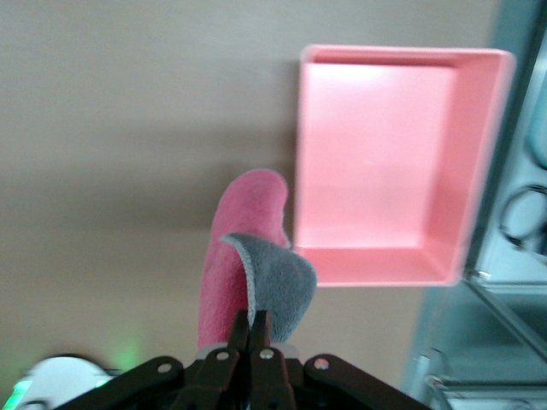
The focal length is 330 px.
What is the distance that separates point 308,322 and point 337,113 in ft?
1.28

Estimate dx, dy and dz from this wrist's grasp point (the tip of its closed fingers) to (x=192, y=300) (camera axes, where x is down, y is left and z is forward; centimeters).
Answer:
(11.2, 14.1, 44.1)

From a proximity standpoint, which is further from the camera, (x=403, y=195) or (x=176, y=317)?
(x=176, y=317)

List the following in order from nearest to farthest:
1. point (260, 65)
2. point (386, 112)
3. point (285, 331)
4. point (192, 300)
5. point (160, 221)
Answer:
point (285, 331), point (260, 65), point (386, 112), point (160, 221), point (192, 300)

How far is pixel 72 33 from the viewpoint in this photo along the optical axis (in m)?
0.44

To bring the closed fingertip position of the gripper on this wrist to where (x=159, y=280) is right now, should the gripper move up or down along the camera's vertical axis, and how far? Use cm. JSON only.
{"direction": "down", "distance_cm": 7.2}

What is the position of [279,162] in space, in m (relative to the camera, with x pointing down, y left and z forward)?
(-0.069, -0.005, 0.521)

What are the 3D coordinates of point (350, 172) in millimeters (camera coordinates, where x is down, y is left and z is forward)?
(-54, -121, 531)

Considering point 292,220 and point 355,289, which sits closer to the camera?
point 292,220

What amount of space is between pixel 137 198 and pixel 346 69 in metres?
0.38

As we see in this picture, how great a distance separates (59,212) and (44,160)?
0.09 meters

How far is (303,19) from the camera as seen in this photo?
0.45 metres

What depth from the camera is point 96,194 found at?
0.52 m

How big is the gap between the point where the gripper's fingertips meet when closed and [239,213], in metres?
0.09

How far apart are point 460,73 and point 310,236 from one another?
0.33m

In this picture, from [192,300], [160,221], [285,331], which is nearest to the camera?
[285,331]

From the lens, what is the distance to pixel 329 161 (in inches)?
20.56

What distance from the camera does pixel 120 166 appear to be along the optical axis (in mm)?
510

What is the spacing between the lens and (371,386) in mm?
97

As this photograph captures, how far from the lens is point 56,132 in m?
0.49

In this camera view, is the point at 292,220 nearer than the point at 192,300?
Yes

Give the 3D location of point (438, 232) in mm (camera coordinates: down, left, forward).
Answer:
(42, -259, 521)

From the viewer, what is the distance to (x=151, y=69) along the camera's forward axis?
46.4 cm

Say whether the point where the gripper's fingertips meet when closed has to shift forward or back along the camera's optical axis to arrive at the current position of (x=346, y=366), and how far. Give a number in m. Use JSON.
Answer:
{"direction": "back", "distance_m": 0.055}

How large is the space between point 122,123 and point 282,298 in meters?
0.43

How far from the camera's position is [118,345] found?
0.63 metres

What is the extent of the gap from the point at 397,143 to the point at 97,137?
1.510 feet
